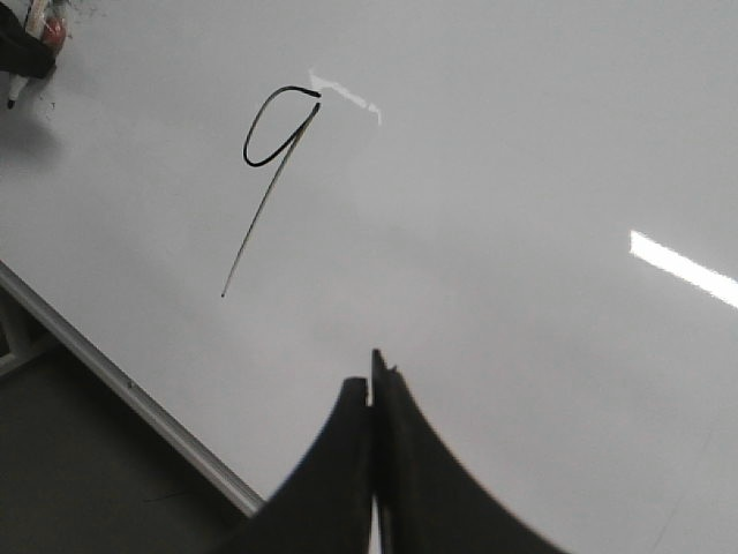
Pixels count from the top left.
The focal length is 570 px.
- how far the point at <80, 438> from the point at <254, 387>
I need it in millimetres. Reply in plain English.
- My estimate is 813 millimeters.
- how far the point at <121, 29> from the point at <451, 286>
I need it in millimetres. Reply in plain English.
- My estimate is 354 millimeters.
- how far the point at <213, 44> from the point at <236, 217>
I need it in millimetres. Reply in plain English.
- My estimate is 136 millimeters.
